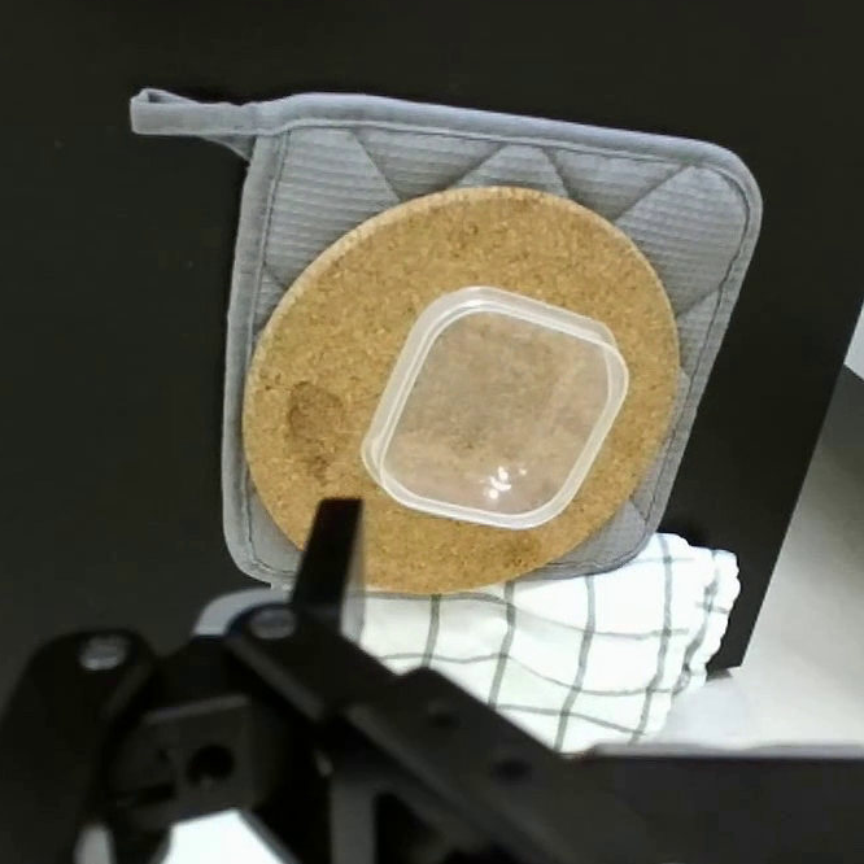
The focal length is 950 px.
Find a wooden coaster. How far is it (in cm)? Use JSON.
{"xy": [500, 236], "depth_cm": 34.8}
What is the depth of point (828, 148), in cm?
38.5
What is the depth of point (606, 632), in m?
0.450
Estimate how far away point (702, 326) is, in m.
0.404
